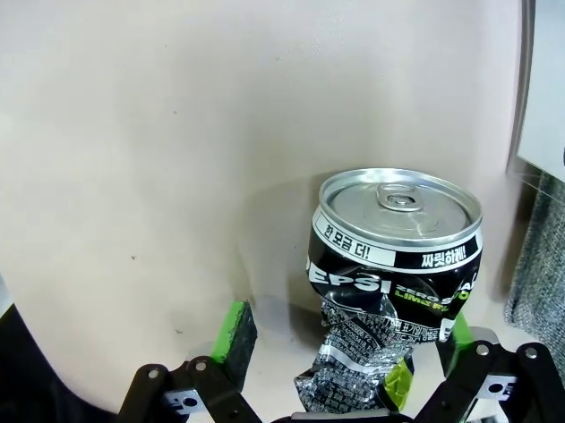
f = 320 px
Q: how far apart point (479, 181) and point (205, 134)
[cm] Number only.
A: 11.8
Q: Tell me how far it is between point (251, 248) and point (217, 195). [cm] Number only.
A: 2.8
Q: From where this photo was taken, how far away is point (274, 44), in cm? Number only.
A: 10.6
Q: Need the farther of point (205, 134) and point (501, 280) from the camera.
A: point (501, 280)
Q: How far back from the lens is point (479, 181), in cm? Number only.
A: 12.4
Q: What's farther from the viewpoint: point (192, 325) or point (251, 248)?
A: point (192, 325)
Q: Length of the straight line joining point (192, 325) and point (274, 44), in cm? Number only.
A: 14.5
